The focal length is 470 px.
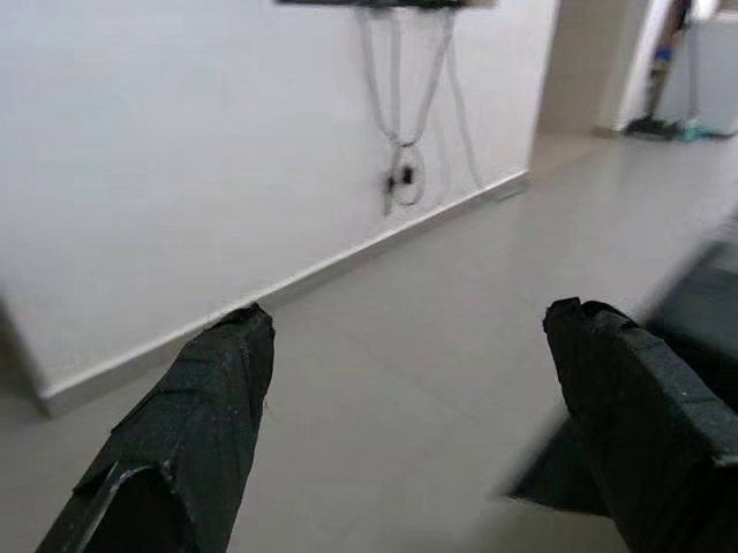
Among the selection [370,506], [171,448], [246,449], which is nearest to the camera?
[171,448]

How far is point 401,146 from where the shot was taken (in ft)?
5.066

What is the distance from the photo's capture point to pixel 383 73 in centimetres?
135.8

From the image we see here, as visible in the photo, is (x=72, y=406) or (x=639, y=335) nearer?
(x=639, y=335)

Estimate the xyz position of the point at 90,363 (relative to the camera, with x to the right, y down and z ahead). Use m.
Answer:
(-0.644, 0.207, 1.057)

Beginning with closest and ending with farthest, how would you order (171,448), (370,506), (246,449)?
(171,448)
(246,449)
(370,506)

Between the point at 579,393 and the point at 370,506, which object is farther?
the point at 370,506

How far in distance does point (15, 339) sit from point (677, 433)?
116.4 centimetres

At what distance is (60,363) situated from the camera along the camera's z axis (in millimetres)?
1009

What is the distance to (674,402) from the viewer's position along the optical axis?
0.210 feet

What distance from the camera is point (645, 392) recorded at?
6.9cm

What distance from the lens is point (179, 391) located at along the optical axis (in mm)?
68

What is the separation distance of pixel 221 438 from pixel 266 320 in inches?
1.40

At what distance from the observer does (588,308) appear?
96 millimetres

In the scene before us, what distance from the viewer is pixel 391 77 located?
1.389 metres

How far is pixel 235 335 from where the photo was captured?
8.7 cm

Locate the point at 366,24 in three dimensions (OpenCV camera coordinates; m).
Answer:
(-0.017, -0.669, 1.248)

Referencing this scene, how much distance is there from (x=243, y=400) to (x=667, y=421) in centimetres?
6.6

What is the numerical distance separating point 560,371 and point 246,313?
6.8 centimetres

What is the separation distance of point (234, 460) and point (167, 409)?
1.9cm

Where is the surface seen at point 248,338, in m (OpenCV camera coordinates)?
(-0.023, 0.012, 0.088)

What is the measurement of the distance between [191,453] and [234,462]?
0.017m
